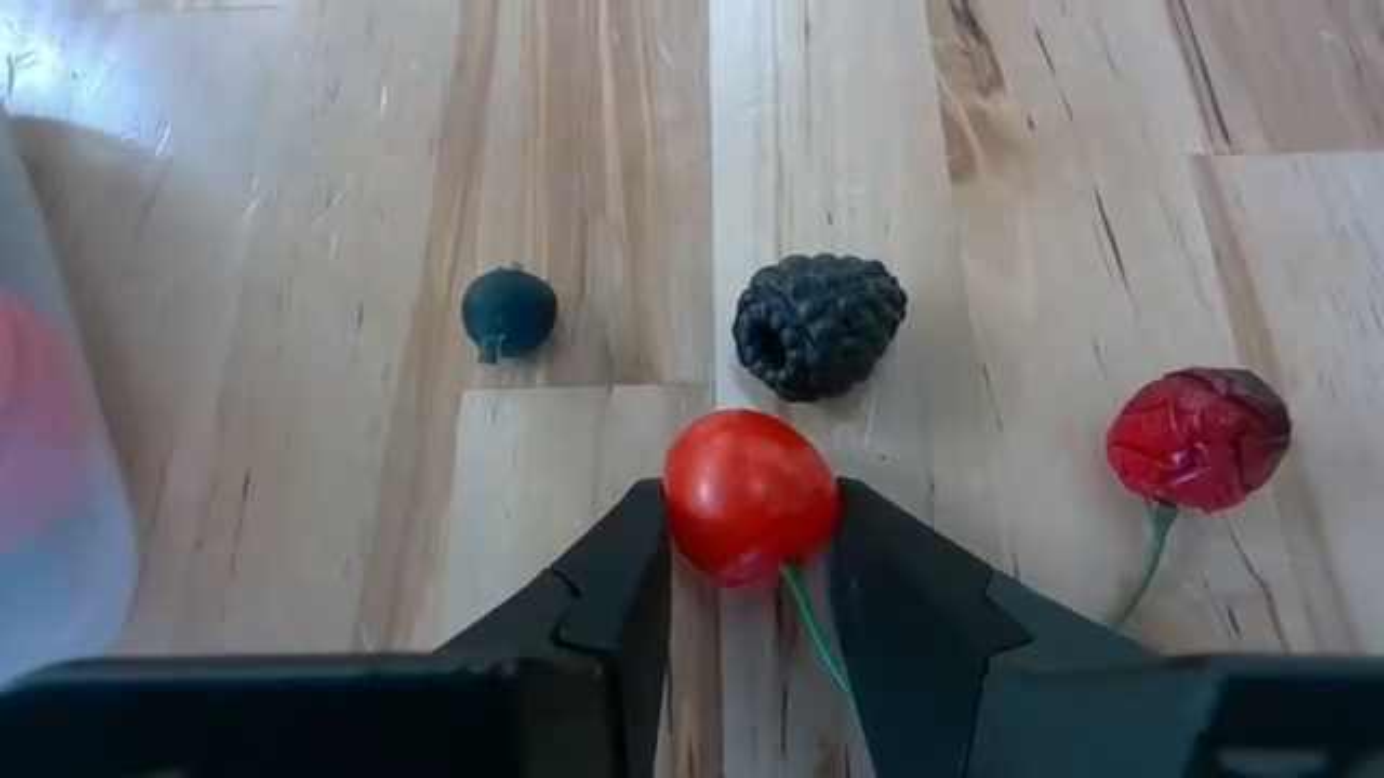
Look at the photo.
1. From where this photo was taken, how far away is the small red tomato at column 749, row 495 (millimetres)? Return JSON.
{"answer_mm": 97}
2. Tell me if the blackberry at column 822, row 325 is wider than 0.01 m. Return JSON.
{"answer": true}
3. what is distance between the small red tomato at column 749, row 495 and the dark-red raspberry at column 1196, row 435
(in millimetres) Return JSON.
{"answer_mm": 62}
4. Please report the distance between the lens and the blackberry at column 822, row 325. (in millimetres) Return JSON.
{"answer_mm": 100}
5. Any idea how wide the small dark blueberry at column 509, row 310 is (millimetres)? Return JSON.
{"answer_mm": 15}
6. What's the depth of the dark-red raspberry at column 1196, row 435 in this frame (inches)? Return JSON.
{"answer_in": 3.8}
